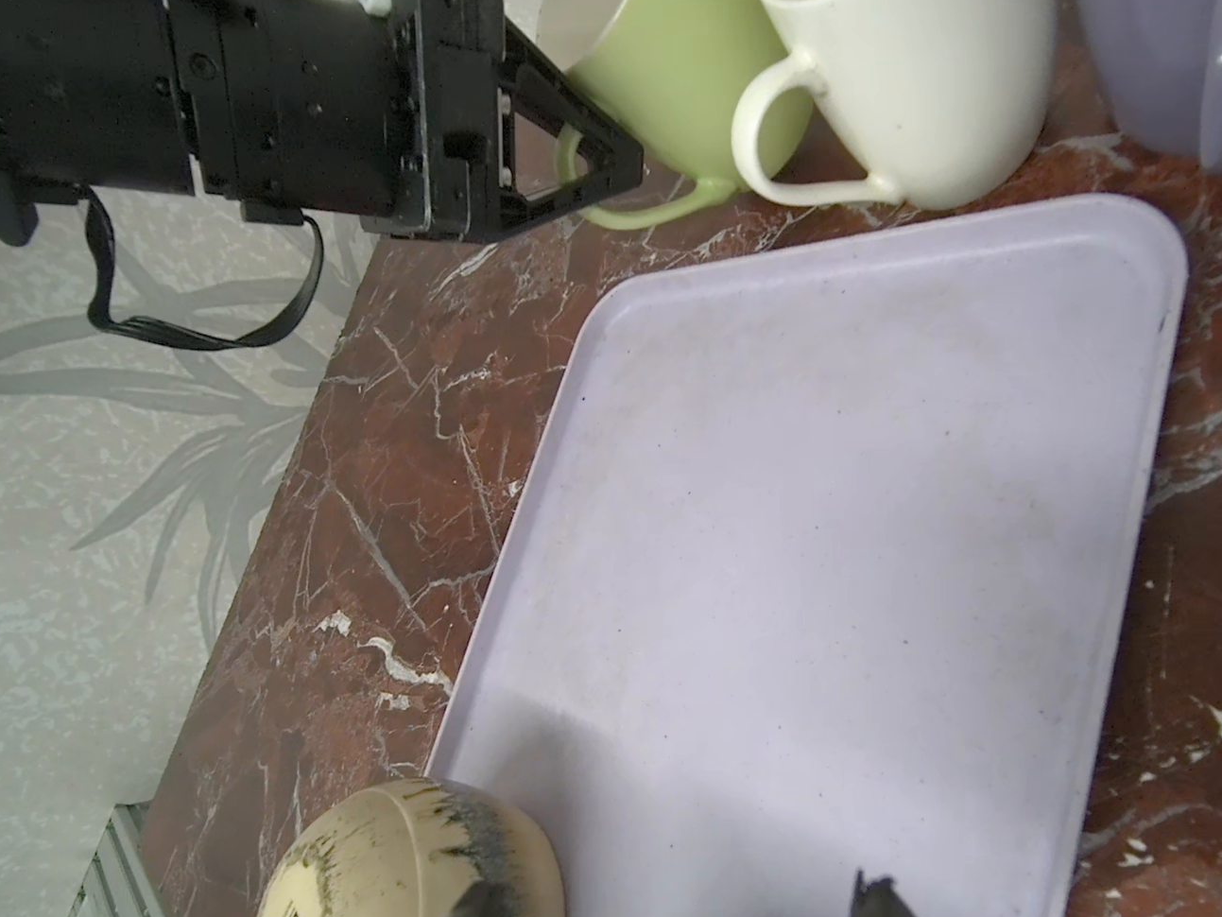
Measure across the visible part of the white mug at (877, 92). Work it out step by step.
True span ≈ 10.3 cm
Opposite edges: (744, 92), (1048, 92)
Span in the image = 1048 − 744 = 304 px
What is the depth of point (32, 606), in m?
0.564
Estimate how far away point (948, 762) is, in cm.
19.3
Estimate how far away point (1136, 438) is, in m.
0.186
